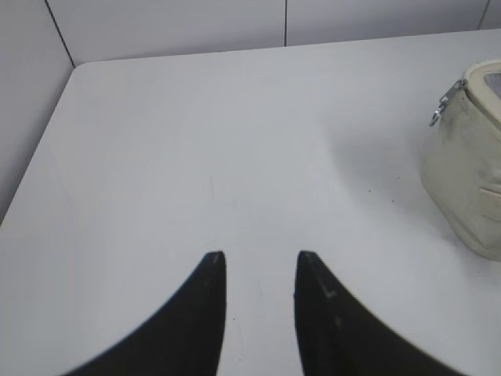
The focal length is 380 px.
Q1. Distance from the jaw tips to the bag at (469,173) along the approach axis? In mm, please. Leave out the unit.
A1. 239

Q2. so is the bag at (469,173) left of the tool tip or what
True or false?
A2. false

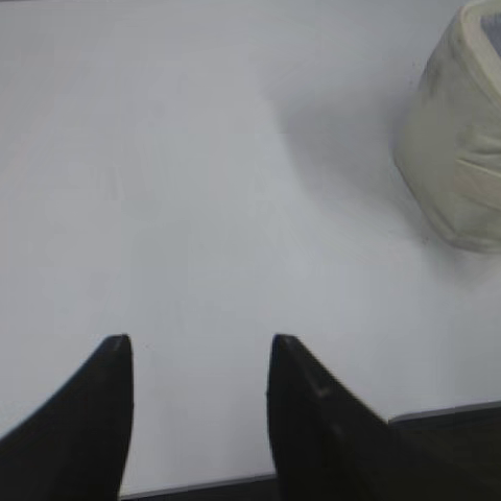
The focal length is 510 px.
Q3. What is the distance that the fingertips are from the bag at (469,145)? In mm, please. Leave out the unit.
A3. 312

